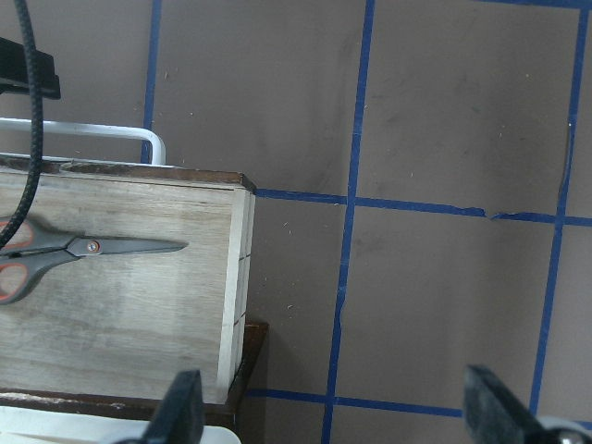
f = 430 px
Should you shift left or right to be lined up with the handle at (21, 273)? left
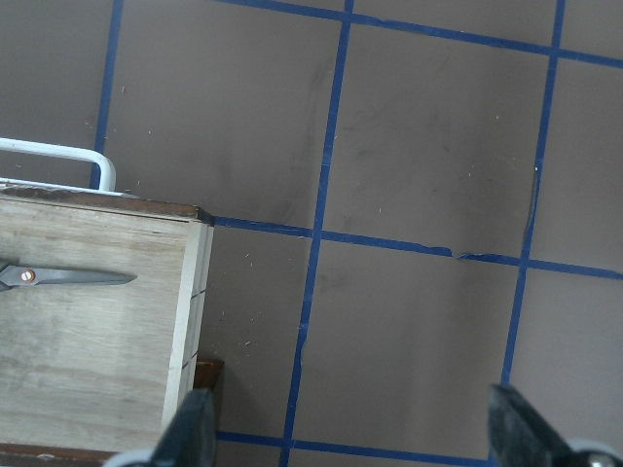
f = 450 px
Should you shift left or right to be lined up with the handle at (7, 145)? left
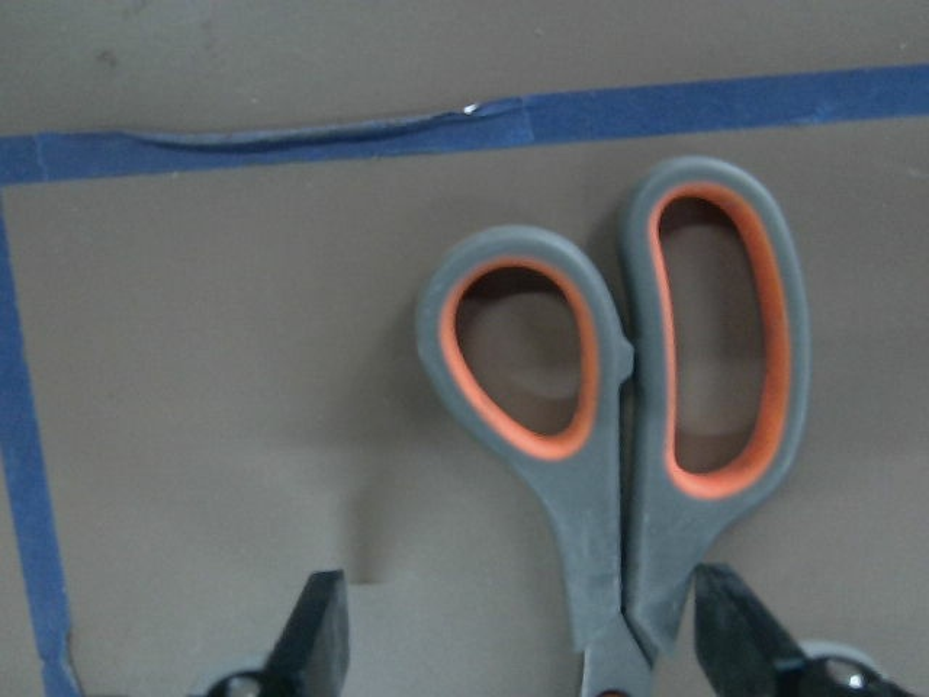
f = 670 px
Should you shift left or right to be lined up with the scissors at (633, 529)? right
